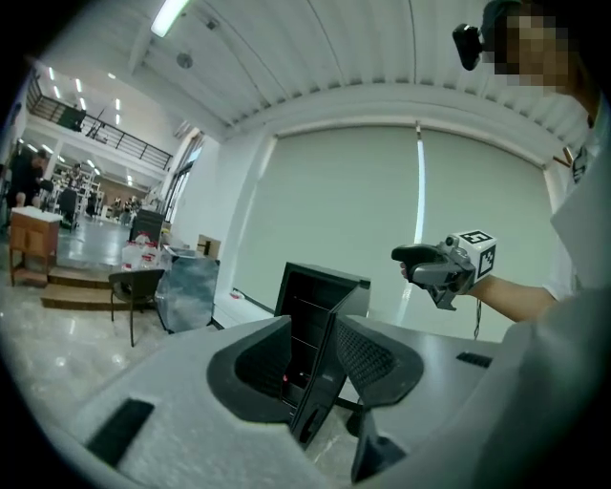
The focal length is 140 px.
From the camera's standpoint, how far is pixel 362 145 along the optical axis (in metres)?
1.21

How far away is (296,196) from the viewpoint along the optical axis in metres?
1.42

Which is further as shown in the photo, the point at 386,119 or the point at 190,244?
the point at 190,244

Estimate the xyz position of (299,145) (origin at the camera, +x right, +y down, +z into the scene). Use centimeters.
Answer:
(-12.9, -116.1, 151.3)

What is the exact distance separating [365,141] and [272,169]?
1.09 m

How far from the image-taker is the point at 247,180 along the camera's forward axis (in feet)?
5.06

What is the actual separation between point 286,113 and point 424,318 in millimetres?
2496

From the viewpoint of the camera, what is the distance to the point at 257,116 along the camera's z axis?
61.42 inches

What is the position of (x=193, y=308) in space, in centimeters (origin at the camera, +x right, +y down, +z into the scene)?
(-120.9, 67.5, 118.1)

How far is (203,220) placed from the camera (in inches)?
69.47

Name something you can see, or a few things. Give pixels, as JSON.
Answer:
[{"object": "fridge", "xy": [320, 287]}]

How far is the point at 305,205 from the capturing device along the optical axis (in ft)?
4.46

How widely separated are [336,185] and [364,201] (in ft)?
0.99

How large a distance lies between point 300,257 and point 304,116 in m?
1.59

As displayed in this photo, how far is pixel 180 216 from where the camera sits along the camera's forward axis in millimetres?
2247

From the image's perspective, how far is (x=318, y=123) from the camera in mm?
1380

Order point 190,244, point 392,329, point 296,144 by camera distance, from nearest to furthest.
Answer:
point 392,329, point 296,144, point 190,244

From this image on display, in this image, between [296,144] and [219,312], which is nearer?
[219,312]
